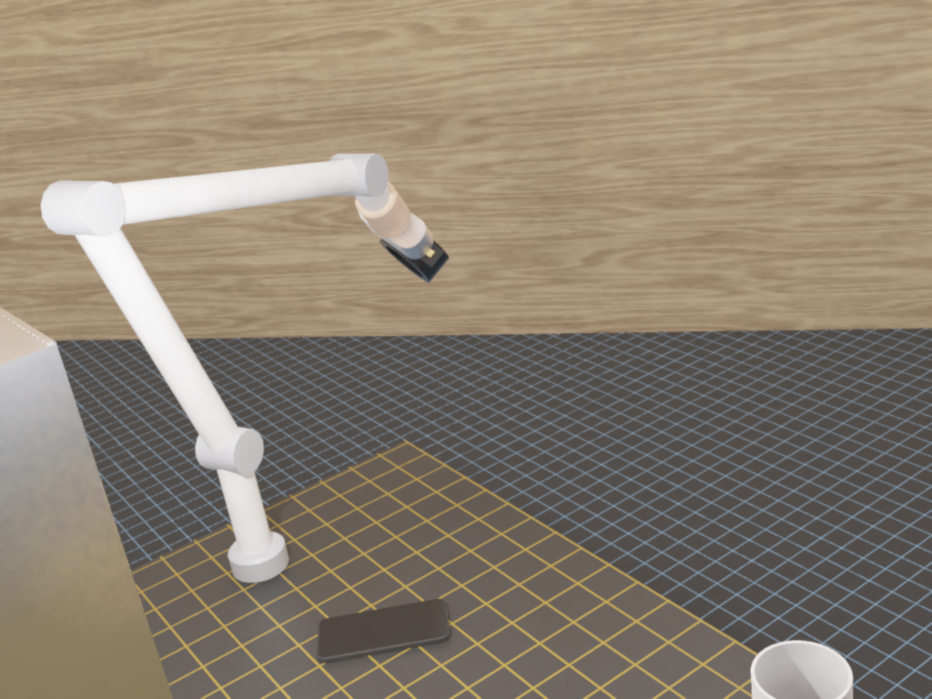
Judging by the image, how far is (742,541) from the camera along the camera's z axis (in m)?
2.470

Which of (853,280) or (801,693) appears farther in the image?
(853,280)

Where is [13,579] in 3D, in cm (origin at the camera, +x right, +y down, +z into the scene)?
(-40.7, 20.7, 100.1)

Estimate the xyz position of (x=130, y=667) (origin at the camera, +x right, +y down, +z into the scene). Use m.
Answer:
(-0.332, 0.315, 1.102)

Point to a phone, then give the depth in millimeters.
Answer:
(382, 631), 1285 millimeters

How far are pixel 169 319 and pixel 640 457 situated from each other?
1817 millimetres

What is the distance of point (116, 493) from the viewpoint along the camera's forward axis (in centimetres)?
307.3

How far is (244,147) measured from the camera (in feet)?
11.899

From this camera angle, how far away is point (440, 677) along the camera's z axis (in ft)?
3.976

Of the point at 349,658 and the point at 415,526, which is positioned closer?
the point at 349,658

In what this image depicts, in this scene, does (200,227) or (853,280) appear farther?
(200,227)

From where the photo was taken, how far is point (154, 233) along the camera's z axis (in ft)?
12.702

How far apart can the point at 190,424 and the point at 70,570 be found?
2408mm

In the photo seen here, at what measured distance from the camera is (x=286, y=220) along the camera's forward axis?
3.705 meters

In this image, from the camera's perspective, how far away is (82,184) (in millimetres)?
1125

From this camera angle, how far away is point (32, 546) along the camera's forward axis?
1.005 meters

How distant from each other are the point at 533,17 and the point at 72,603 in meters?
2.513

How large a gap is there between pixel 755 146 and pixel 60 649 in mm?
2593
